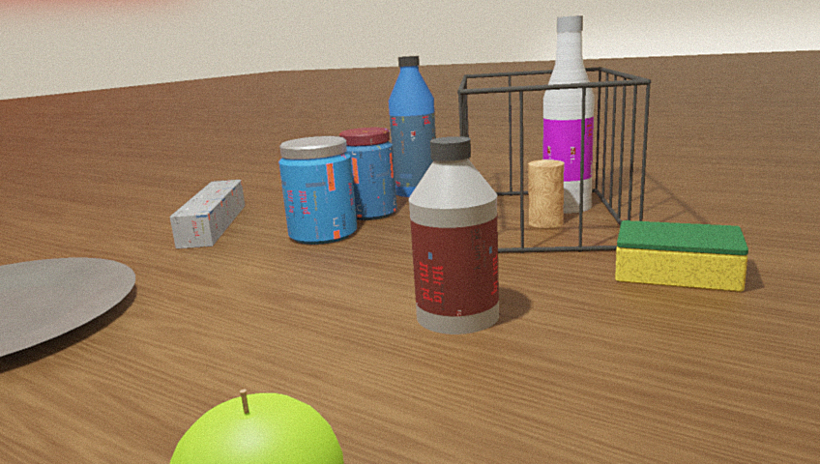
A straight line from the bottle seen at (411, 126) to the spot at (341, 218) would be 218 millimeters long.
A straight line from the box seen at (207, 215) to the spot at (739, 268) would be 545 millimeters long.
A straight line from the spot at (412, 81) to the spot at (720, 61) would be 3133 millimeters long.
